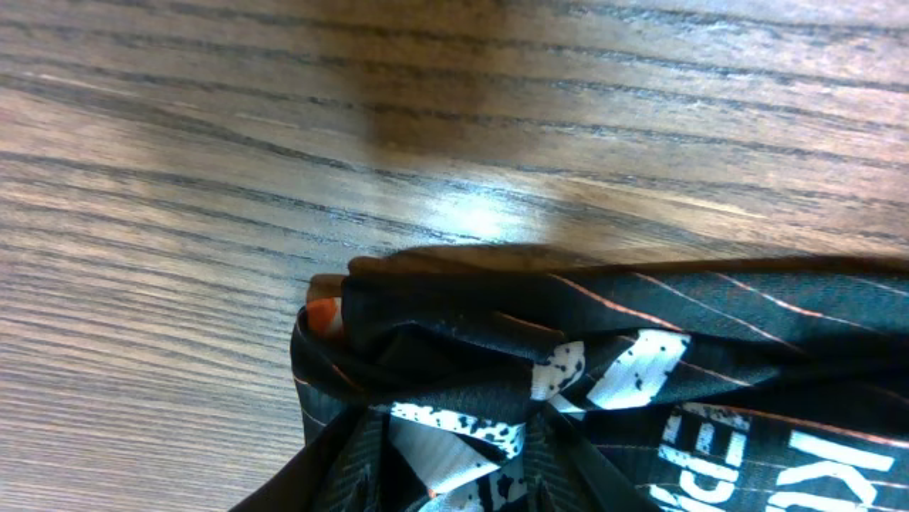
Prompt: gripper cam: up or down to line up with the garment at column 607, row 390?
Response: up

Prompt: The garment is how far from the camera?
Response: 8.7 centimetres

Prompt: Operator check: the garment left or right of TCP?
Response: right

